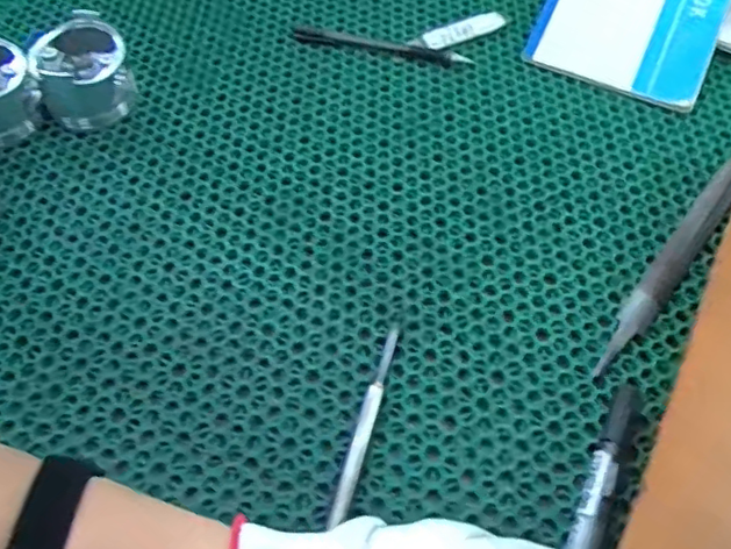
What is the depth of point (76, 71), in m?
0.475
